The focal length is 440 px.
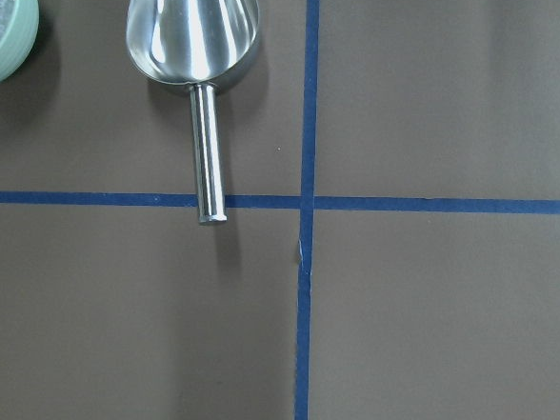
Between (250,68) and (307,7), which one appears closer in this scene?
(250,68)

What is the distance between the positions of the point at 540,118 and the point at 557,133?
1.7cm

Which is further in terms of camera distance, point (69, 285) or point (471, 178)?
point (69, 285)

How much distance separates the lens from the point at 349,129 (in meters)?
0.34

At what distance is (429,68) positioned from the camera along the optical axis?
33.2 cm

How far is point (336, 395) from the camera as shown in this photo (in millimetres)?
326

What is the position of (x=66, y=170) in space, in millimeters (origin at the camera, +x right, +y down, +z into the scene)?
(-173, -32, 360)

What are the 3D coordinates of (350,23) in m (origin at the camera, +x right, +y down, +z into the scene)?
(0.054, -0.145, 0.341)

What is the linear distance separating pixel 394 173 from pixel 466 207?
58mm

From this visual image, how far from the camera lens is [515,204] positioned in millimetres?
319

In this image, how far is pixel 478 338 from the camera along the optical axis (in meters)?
0.32

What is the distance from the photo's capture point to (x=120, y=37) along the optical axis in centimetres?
36.2

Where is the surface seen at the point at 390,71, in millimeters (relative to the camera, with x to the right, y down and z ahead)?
(85, -106, 335)

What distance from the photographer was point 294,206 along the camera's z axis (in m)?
0.34

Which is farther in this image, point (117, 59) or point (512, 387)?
point (117, 59)

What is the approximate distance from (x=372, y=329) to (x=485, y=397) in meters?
0.09

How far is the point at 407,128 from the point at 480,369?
18.5cm

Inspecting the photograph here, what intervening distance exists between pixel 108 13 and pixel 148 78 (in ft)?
0.21

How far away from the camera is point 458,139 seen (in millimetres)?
327

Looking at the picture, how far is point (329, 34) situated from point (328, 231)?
15.3 cm

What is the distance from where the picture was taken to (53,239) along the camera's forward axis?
1.174ft
